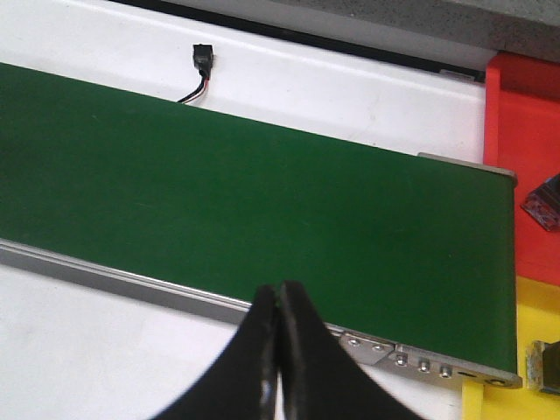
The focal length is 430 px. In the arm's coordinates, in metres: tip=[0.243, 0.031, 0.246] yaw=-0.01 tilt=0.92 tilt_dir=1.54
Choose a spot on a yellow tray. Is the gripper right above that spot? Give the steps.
Yellow tray: pixel (530, 320)
Where the gripper would land: (280, 401)
Gap right in the image ≈ 0.205 m
Gap up in the image ≈ 0.068 m
Image right, in the arm's axes = (cos(yaw), sin(yaw)) = (cos(-0.01), sin(-0.01)) = (1.000, -0.010)
Image up, in the arm's axes = (-sin(yaw), cos(yaw)) = (0.010, 1.000)
Move = gap right × image right + gap up × image up = 0.205 × (1.000, -0.010) + 0.068 × (0.010, 1.000) = (0.206, 0.066) m
Target = tip + move = (0.243, 0.031) + (0.206, 0.066) = (0.449, 0.097) m
Distance to move = √(0.206² + 0.066²) = 0.216 m
Lined up (within 0.02 m)? 0.216 ≥ 0.02, so no
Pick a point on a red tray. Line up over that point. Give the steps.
Red tray: pixel (522, 157)
Where the gripper would land: (280, 401)
Gap right in the image ≈ 0.244 m
Gap up in the image ≈ 0.227 m
Image right, in the arm's axes = (cos(yaw), sin(yaw)) = (cos(-0.01), sin(-0.01)) = (1.000, -0.010)
Image up, in the arm's axes = (-sin(yaw), cos(yaw)) = (0.010, 1.000)
Move = gap right × image right + gap up × image up = 0.244 × (1.000, -0.010) + 0.227 × (0.010, 1.000) = (0.246, 0.225) m
Target = tip + move = (0.243, 0.031) + (0.246, 0.225) = (0.489, 0.256) m
Distance to move = √(0.246² + 0.225²) = 0.333 m
Lined up to begin with (within 0.02 m)? 0.333 ≥ 0.02, so no
